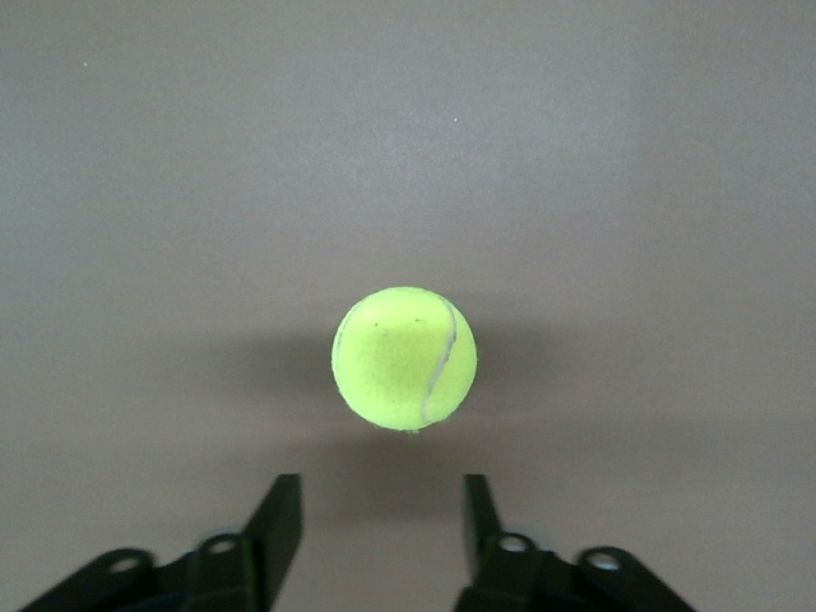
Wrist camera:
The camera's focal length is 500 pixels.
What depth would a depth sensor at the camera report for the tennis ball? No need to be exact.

approximately 204 millimeters

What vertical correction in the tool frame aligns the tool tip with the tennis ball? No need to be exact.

up by 42 millimeters

